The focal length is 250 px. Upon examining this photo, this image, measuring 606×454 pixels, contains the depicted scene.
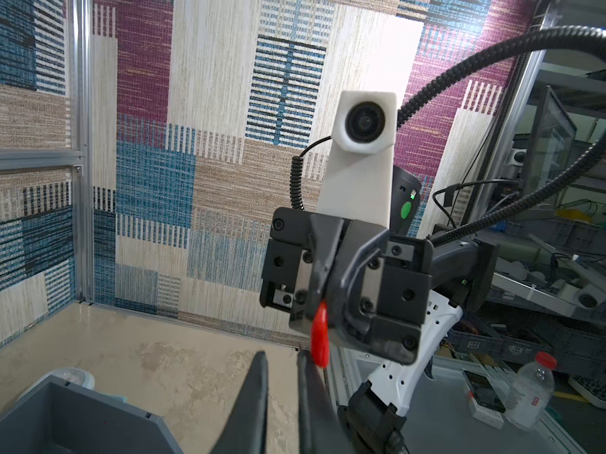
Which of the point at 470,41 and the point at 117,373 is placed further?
the point at 470,41

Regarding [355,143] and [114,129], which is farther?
[114,129]

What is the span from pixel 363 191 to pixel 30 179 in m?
0.735

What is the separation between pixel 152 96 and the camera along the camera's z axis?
1.940ft

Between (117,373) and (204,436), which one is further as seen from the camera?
(117,373)

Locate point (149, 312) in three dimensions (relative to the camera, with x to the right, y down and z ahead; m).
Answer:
(-0.469, 0.243, 0.751)

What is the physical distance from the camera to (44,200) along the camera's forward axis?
0.560 metres

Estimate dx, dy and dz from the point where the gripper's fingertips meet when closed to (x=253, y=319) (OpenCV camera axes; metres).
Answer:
(-0.144, 0.206, 0.655)

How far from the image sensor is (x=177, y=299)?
0.737 metres

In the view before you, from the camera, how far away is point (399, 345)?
143 millimetres

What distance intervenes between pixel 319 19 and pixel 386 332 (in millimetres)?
628

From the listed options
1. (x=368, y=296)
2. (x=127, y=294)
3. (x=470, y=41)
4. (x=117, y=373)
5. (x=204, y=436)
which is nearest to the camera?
(x=368, y=296)

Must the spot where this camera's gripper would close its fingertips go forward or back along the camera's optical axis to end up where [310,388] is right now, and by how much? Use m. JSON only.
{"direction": "back", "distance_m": 0.021}

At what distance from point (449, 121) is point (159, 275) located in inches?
33.43

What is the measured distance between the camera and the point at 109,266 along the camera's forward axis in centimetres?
71.1

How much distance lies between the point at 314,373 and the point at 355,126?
125 millimetres

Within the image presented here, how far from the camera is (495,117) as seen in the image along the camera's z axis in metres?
0.618

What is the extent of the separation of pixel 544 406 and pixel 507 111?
2.072 ft

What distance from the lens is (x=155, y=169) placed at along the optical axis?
637 millimetres

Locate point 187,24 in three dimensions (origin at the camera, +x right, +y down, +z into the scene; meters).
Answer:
(-0.263, -0.433, 0.552)

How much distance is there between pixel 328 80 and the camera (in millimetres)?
583

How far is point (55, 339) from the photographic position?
55.4 cm

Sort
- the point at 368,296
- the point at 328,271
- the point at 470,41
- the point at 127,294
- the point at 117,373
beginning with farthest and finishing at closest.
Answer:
the point at 127,294 → the point at 470,41 → the point at 117,373 → the point at 368,296 → the point at 328,271

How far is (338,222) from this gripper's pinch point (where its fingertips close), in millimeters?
74

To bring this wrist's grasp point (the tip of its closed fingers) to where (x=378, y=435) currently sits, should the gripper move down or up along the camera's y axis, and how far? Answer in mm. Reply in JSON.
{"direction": "down", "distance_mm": 252}

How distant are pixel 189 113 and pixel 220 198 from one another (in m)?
0.206

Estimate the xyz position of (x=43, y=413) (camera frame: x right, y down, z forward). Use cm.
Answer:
(-40.2, 27.2, 37.3)
